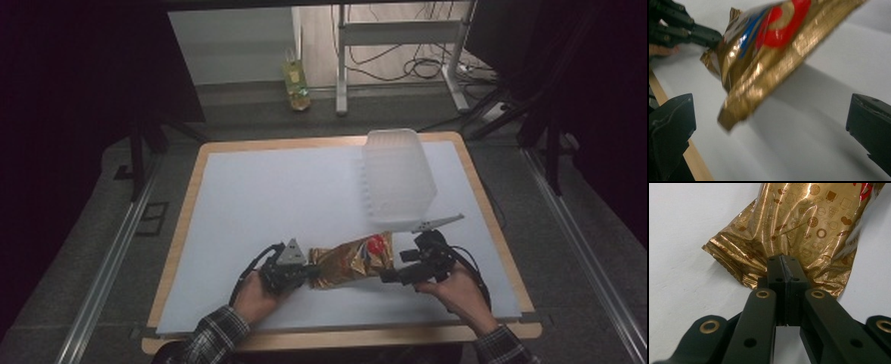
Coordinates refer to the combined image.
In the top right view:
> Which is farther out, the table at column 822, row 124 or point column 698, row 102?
That would be point column 698, row 102.
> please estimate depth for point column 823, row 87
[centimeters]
15.2 centimeters, roughly.
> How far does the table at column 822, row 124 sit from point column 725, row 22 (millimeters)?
About 206 millimeters, straight-line.
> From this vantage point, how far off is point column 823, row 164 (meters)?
0.129 meters or so.
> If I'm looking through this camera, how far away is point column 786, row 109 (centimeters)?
That's 15.8 centimeters.
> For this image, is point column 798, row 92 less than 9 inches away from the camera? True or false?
True
